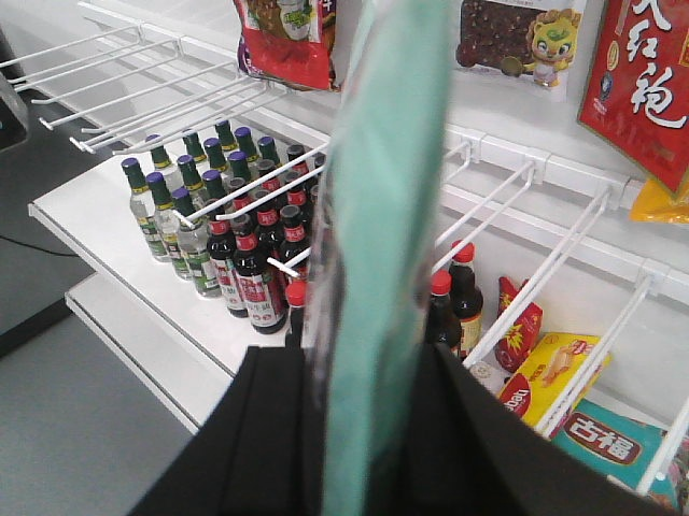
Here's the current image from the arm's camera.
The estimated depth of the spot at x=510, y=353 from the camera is 80cm.
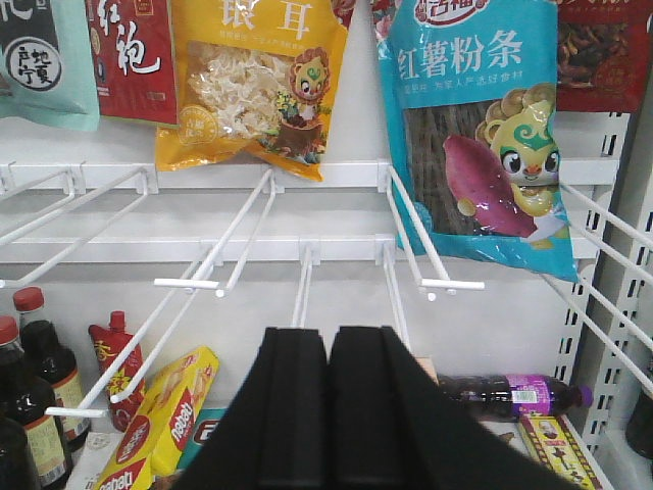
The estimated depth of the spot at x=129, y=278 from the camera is 67cm.
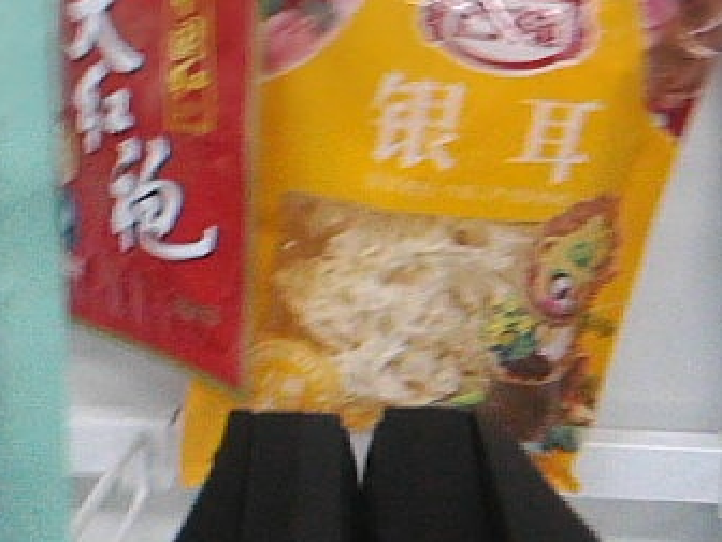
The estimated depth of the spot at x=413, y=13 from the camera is 38cm.
